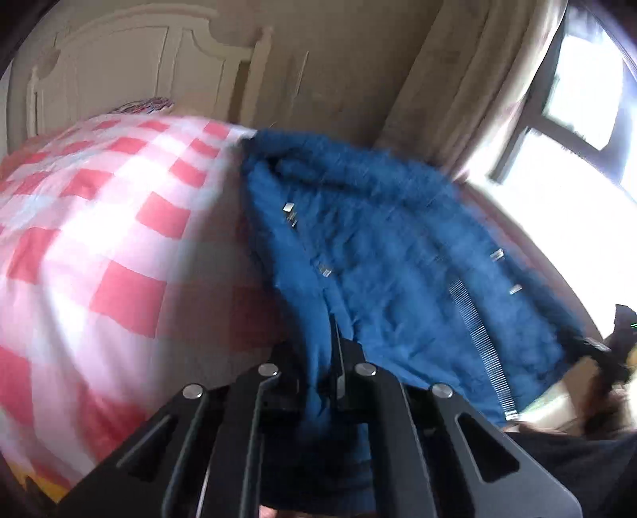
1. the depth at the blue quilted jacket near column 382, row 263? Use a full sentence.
The depth of the blue quilted jacket near column 382, row 263 is 0.247 m.
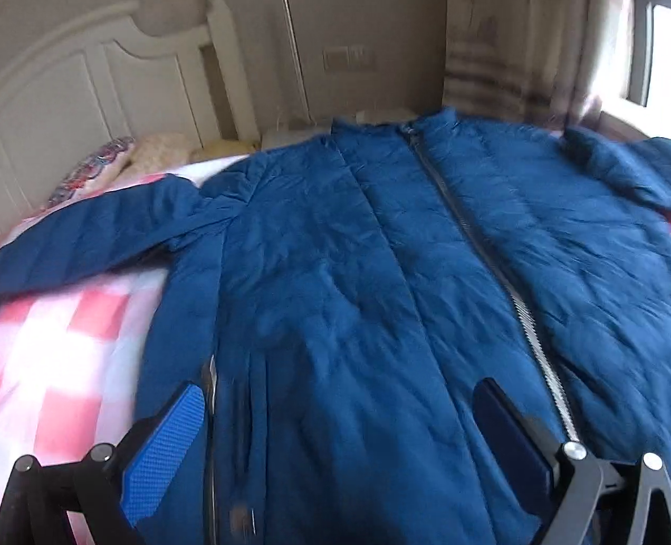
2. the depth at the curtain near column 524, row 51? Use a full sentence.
The depth of the curtain near column 524, row 51 is 0.560 m.
